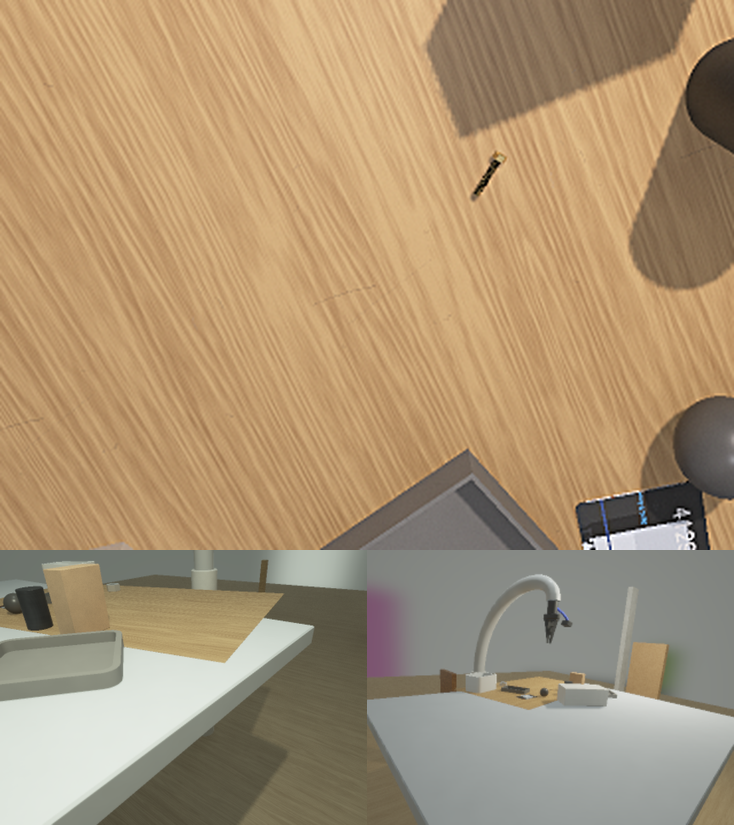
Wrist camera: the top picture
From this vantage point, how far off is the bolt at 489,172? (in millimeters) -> 332
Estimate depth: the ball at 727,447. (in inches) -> 13.5
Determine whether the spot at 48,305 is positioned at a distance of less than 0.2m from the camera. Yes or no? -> no
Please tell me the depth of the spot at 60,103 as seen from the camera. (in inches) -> 12.7
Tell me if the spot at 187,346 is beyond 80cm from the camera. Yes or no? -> no
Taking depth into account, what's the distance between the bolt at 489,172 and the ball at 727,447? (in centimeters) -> 13.7
